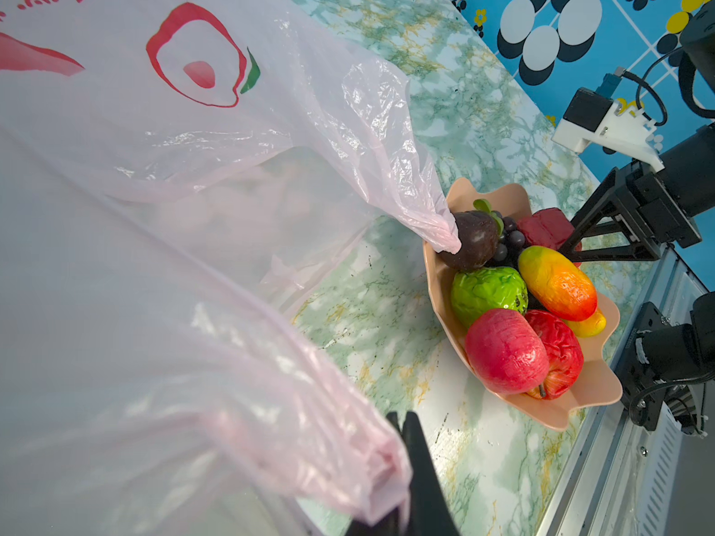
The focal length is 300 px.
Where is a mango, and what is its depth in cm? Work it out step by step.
Position in the image: (560, 286)
Edges: (540, 301), (574, 265)
Apparent span = √((574 − 540)² + (301 − 265)²) = 50 px
Real span ≈ 4.4 cm
Depth = focal length × real span / apparent span = 300 × 4.4 / 50 = 26.4 cm
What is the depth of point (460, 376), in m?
0.310
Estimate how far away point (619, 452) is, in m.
0.355
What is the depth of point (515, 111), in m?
0.601
